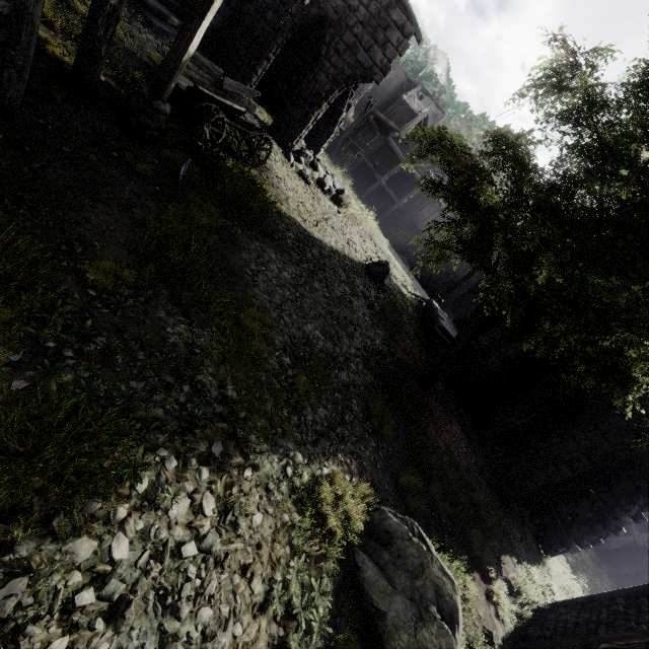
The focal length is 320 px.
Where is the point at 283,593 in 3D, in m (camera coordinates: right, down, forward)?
(-0.50, 3.28, 3.96)

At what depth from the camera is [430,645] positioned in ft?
13.6

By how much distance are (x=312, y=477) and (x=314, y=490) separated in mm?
267

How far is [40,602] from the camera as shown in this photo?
2572 millimetres

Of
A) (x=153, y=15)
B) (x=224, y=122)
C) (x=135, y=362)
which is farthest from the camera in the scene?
(x=153, y=15)

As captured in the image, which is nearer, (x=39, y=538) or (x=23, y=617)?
(x=23, y=617)

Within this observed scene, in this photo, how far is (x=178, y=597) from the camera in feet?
10.5

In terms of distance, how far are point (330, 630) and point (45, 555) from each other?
3.41 meters

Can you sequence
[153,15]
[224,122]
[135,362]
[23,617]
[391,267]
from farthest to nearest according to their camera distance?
[391,267] > [153,15] > [224,122] > [135,362] > [23,617]

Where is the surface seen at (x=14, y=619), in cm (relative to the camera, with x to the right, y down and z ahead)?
(-233, 222, 244)

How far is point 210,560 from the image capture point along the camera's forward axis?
3.61 metres

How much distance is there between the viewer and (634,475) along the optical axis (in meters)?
12.3

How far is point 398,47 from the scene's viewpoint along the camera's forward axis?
1247cm

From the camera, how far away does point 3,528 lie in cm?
264

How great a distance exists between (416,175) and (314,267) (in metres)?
19.5

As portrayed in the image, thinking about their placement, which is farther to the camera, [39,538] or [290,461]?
[290,461]

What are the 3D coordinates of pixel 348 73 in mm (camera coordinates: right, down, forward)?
(963, -10145, 13117)

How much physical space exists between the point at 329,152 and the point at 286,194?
1545cm

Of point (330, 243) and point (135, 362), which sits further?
point (330, 243)

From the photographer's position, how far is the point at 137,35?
382 inches

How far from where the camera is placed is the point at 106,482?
10.1 ft

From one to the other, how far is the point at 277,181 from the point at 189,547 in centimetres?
1160

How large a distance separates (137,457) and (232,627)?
2.05 metres
